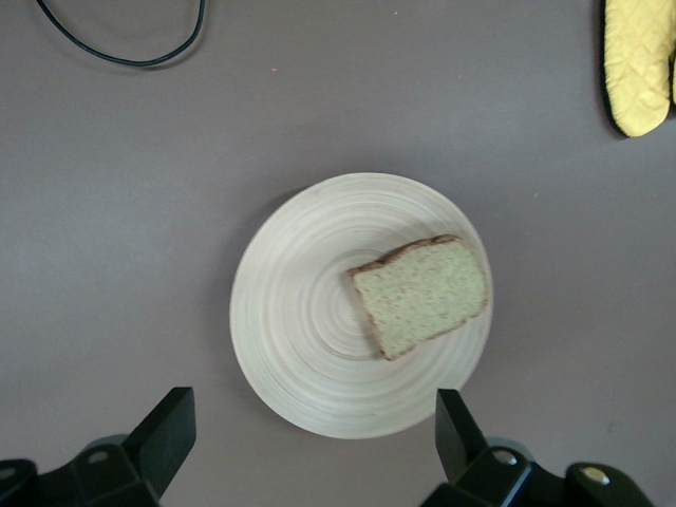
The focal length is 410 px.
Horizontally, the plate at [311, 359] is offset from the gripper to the left.
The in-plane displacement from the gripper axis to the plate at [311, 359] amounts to 2.5 cm left and 8.1 cm down.
